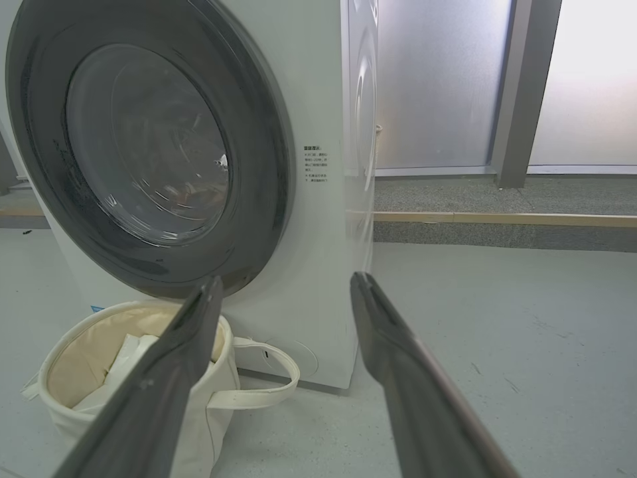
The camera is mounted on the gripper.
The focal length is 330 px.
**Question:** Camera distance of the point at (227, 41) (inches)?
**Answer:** Approximately 13.7 inches

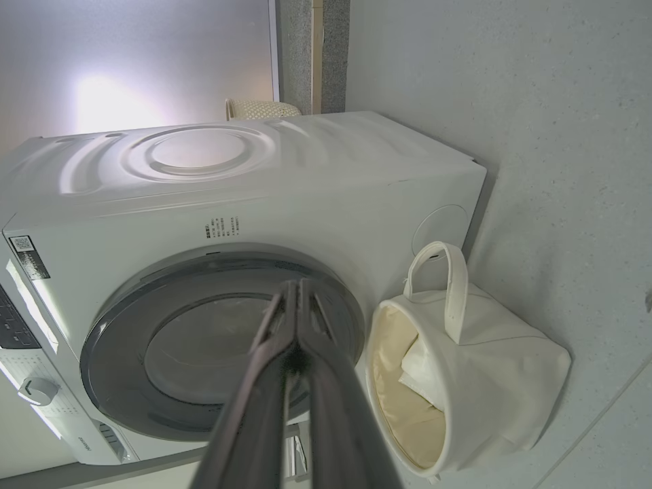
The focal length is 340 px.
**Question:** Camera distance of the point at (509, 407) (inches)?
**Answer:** Approximately 19.8 inches

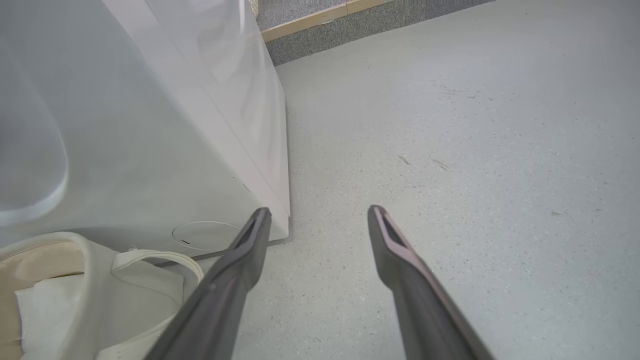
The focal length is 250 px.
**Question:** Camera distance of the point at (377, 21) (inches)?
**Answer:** Approximately 31.1 inches

